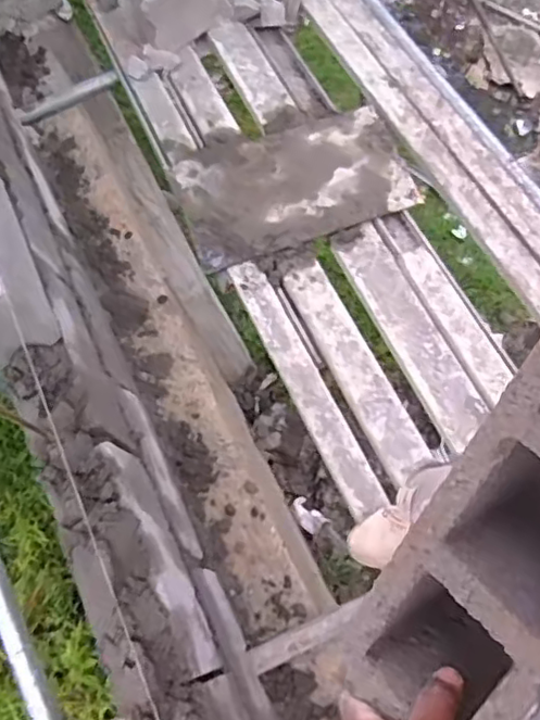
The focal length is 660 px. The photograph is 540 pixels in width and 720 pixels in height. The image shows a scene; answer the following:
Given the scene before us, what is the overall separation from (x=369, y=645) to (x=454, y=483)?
14.9 centimetres

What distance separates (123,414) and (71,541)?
0.398 m

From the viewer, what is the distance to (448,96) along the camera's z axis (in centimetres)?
189.8

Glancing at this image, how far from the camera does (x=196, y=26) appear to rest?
2104 mm

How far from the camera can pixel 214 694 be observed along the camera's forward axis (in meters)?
1.097

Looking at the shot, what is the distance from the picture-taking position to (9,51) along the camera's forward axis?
2.352 metres

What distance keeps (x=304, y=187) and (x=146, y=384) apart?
0.680 m

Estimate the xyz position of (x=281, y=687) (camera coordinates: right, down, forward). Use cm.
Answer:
(3.2, 69.0, 145.4)

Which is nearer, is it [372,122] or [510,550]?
[510,550]

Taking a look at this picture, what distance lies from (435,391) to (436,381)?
0.077 feet

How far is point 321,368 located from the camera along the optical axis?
1610 mm

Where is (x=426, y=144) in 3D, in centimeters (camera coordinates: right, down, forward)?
(44.8, -61.6, 182.5)

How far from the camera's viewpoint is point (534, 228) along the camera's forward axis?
5.419 ft

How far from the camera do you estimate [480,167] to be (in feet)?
5.723

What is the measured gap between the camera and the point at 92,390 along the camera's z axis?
1.329 metres

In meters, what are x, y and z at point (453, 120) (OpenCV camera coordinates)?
(0.527, -0.690, 1.824)

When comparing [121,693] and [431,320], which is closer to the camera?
[121,693]

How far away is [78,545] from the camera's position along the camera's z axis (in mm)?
1125

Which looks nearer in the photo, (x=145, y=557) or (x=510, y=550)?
(x=510, y=550)

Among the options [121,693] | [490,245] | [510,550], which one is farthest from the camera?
[490,245]

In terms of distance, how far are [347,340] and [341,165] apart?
52.9cm

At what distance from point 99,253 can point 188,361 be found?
1.523 feet

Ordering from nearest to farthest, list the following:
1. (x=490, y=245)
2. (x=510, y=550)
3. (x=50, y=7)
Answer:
1. (x=510, y=550)
2. (x=490, y=245)
3. (x=50, y=7)
